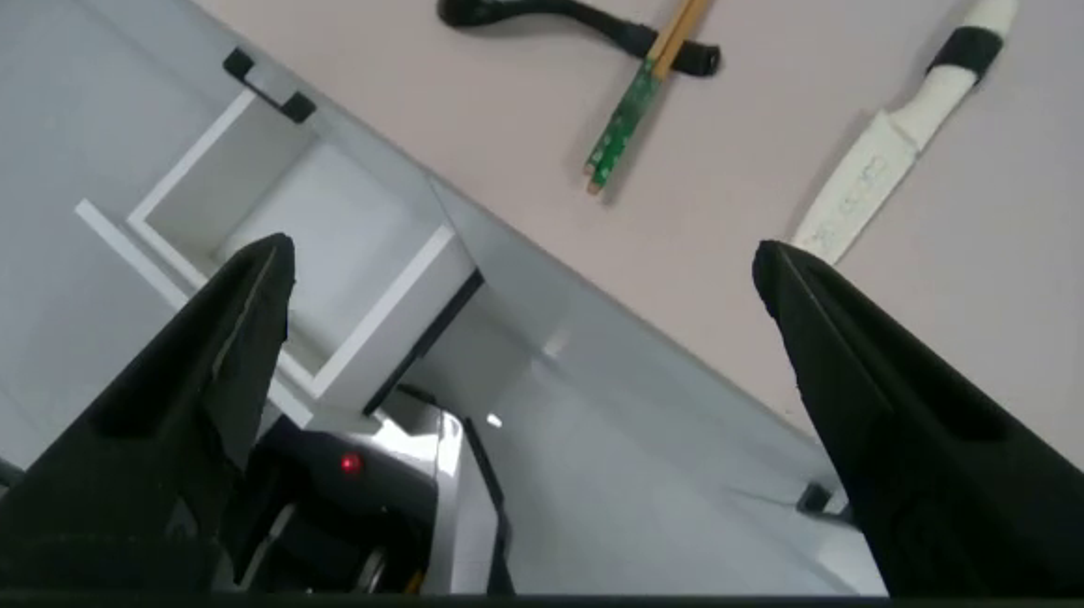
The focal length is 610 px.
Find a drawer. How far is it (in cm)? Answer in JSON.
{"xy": [306, 179], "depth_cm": 84.0}
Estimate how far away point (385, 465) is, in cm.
85.0
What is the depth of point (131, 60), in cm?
143.7
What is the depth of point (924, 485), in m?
0.081
